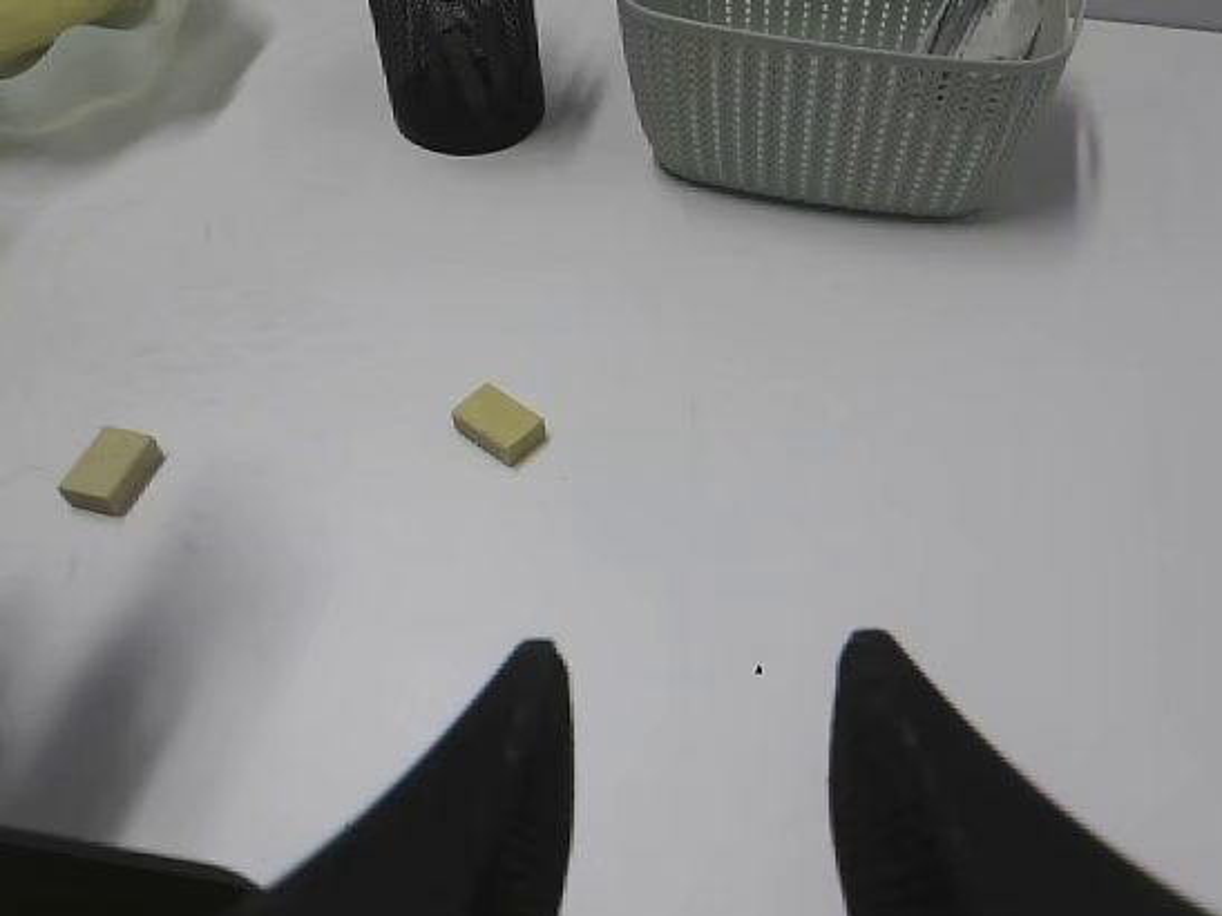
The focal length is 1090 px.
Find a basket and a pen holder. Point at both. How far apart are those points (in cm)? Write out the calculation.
Basket: at (812, 101), depth ≈ 45.8 cm
Pen holder: at (459, 56), depth ≈ 50.4 cm
Offset across the image ≈ 16.1 cm
Depth offset = 50.4 - 45.8 = 4.6 cm
Total distance = √(offset across the image² + depth offset²) = √(16.1² + 4.6²) = 16.7 cm
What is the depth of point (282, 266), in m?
0.481
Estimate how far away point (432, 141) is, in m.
0.532
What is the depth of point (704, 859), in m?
0.327
